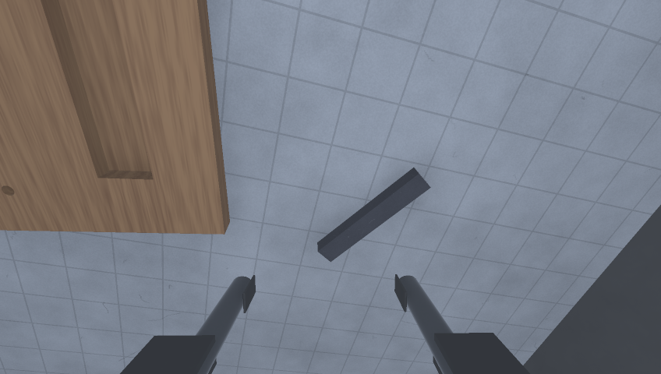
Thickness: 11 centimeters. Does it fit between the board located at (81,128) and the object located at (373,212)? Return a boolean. False
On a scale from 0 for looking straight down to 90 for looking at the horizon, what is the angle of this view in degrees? 28
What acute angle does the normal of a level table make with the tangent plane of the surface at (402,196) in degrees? 90
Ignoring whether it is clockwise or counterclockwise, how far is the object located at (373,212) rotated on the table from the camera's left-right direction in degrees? 42
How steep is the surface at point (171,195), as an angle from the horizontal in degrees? 0
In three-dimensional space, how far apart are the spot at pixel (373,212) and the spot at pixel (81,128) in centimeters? 15
